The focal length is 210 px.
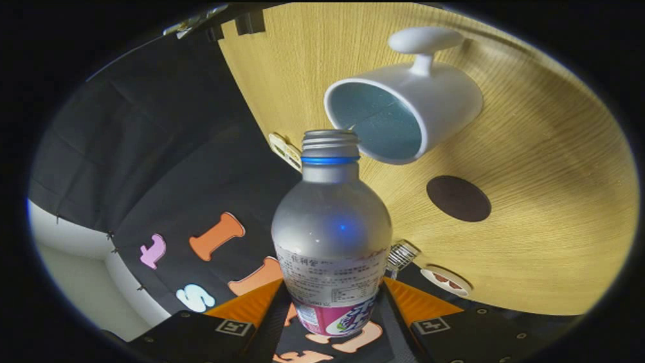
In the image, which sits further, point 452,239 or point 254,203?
point 254,203

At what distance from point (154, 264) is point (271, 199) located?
64.5 centimetres

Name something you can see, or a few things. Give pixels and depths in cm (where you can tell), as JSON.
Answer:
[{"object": "cup", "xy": [404, 112]}, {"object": "bottle", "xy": [332, 237], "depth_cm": 8.5}]

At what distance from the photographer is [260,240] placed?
0.711 metres

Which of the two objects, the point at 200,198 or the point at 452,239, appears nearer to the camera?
the point at 452,239

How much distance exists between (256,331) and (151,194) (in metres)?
0.967

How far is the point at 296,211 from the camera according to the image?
94 mm

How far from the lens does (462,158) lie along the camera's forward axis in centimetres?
15.3

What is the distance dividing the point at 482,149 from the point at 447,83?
0.078m

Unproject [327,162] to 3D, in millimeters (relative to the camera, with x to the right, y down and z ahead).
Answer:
(2, -10, 93)

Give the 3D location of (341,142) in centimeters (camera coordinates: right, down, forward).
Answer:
(0.8, -2.0, 9.2)

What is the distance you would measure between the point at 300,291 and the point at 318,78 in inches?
9.82

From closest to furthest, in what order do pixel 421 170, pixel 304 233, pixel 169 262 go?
pixel 304 233 → pixel 421 170 → pixel 169 262

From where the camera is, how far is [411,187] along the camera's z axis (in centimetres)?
25.7

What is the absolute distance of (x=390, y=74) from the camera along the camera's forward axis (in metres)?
0.088

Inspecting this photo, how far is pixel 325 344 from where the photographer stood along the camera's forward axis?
1.916ft

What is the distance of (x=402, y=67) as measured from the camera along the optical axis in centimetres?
9.3

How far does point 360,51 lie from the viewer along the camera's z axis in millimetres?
151
